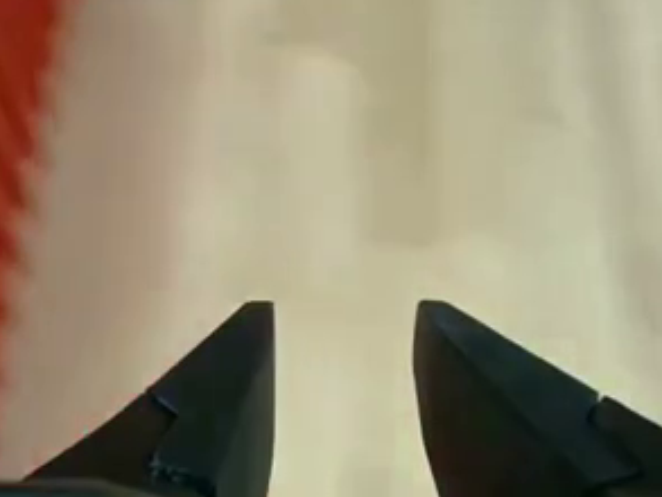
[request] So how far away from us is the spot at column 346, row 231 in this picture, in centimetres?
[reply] 41.7 centimetres
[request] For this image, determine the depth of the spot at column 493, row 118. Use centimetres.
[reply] 45.5 centimetres
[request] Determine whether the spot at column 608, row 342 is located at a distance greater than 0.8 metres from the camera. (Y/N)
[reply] N
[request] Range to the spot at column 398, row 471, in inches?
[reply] 14.4 inches
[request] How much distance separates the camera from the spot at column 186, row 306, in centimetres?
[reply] 39.2 centimetres
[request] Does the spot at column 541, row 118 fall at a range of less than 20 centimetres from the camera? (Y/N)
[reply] N
